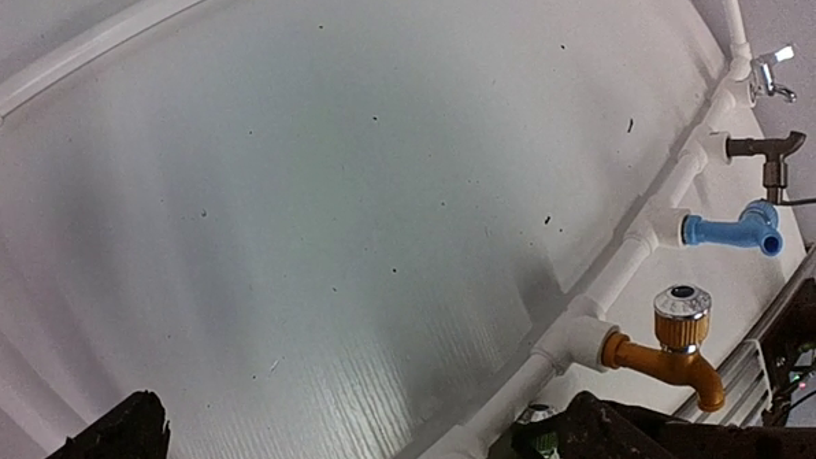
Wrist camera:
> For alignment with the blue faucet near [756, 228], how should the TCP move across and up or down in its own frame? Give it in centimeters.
To center the blue faucet near [756, 228] on the tool axis, the gripper moves 32.3 centimeters to the right and 7.1 centimeters down.
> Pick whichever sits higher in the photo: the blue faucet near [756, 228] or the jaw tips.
The blue faucet near [756, 228] is higher in the photo.
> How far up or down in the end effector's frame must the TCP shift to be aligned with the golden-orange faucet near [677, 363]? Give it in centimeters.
The up/down offset of the golden-orange faucet near [677, 363] from the tool axis, in the tool frame, is 12.0 centimeters down.
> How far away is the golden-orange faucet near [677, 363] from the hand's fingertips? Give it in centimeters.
25.6 centimeters away.
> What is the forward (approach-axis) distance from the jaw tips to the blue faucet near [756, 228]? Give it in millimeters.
That'd be 188 millimeters.
